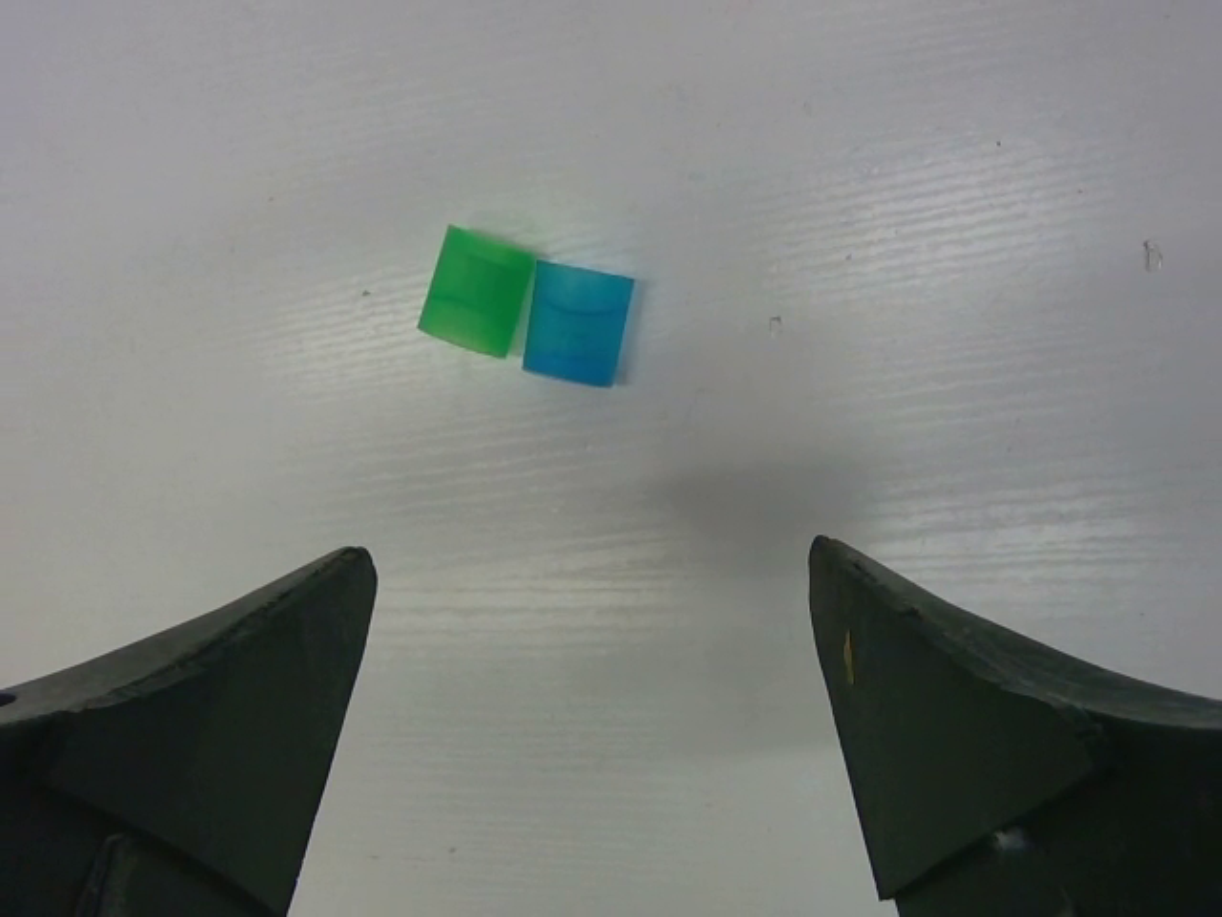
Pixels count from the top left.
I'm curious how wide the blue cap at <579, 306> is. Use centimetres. 2.6
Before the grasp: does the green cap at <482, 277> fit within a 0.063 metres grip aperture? yes
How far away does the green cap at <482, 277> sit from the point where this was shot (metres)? 0.206
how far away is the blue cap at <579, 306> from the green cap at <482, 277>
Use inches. 1.1
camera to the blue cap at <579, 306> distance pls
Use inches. 8.0
